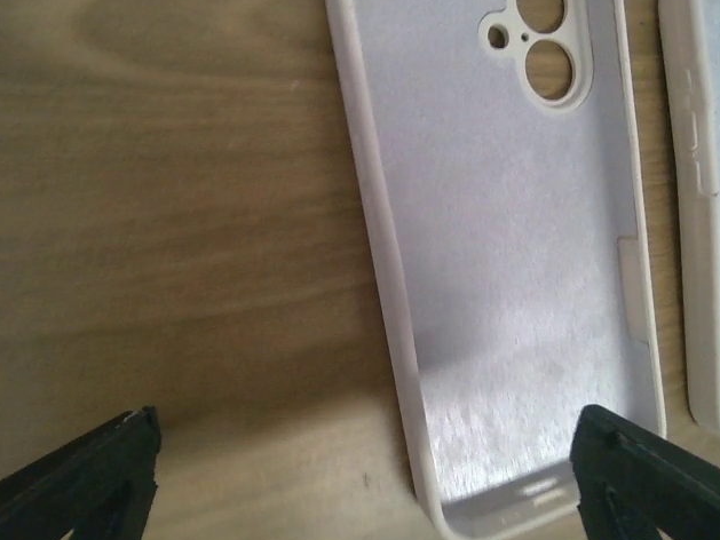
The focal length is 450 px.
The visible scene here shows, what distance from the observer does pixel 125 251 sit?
0.316ft

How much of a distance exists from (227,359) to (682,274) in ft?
0.46

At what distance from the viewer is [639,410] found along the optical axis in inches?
5.29

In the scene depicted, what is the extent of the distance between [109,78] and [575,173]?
4.60 inches

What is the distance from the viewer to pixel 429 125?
0.11m

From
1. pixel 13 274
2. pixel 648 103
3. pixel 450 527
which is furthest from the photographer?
pixel 648 103

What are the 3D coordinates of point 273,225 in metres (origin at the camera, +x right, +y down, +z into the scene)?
(-0.020, -0.010, 0.105)

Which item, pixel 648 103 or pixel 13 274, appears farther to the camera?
pixel 648 103

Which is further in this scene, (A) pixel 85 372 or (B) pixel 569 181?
(B) pixel 569 181

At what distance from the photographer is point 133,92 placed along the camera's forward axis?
0.10 m

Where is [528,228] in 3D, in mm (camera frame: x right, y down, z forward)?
(45, -11, 121)

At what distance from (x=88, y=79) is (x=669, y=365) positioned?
0.18 meters

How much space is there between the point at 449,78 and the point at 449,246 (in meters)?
0.04

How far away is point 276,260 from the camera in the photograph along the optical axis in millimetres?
106

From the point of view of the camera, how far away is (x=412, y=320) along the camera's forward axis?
11.3cm

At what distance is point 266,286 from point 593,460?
77 millimetres

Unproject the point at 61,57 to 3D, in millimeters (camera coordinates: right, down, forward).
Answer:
(-60, -43, 90)

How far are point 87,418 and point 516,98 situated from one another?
0.13 meters

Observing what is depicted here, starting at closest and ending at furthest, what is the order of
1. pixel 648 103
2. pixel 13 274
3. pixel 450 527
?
pixel 13 274 → pixel 450 527 → pixel 648 103

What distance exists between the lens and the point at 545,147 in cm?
12.0

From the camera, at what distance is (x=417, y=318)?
0.11 metres

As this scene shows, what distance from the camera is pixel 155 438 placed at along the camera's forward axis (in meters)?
0.10

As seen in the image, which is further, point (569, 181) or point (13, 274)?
point (569, 181)
